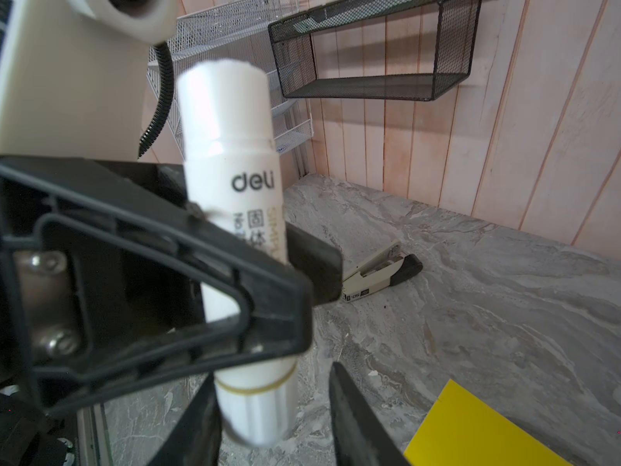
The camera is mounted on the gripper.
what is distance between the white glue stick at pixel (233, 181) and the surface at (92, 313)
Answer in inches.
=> 2.1 in
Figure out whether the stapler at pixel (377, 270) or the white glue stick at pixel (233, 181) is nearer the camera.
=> the white glue stick
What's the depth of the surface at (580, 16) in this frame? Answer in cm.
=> 37.3 cm
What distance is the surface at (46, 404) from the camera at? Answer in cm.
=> 6.2 cm
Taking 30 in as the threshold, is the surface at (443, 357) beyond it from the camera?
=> no
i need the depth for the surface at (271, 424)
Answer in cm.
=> 6.7 cm
